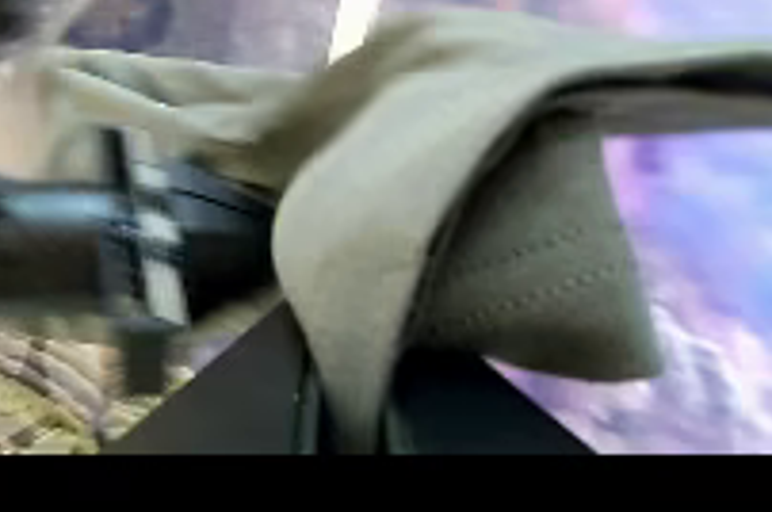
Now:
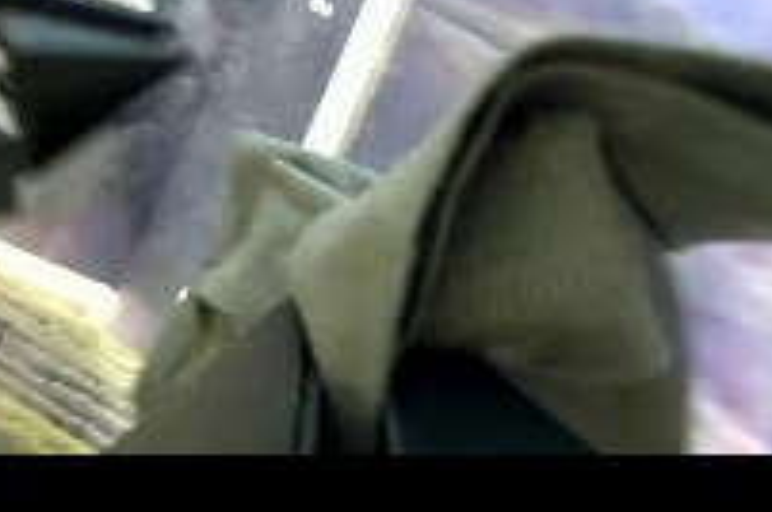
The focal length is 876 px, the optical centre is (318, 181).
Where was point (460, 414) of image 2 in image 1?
on the gripper
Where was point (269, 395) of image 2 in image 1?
on the gripper
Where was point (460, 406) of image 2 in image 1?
on the gripper
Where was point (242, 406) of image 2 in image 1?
on the gripper
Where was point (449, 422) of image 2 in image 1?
on the gripper
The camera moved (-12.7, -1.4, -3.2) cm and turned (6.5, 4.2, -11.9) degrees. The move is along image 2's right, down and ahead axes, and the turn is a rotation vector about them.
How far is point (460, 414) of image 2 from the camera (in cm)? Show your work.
Match in image 1: it moves with the camera, so can't triangulate
Depth by eye ≈ 11.1 cm
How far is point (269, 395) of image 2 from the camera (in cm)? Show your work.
Match in image 1: it moves with the camera, so can't triangulate
Depth by eye ≈ 11.6 cm
